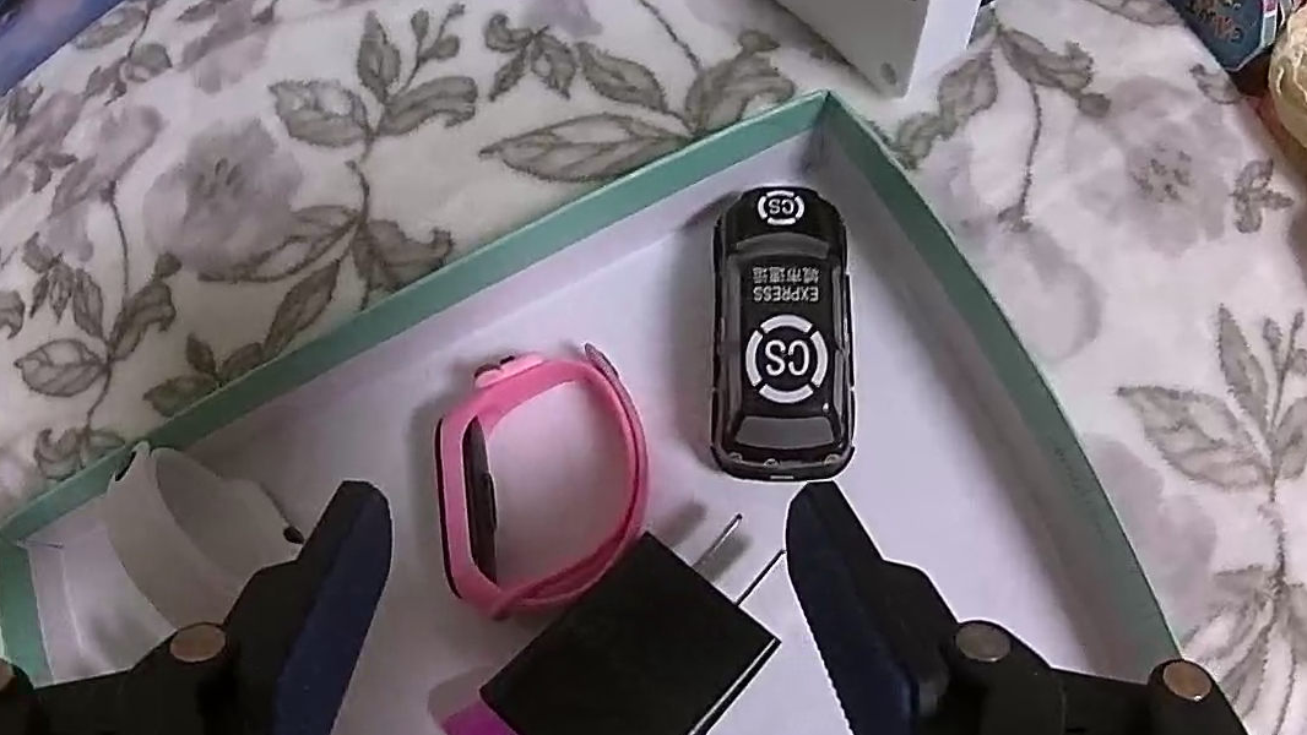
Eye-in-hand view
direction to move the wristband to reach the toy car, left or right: right
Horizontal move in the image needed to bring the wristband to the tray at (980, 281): right.
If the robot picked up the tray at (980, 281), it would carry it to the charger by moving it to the left in the frame.
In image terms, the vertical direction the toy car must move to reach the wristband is down.
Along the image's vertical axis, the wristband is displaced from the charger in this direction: up.
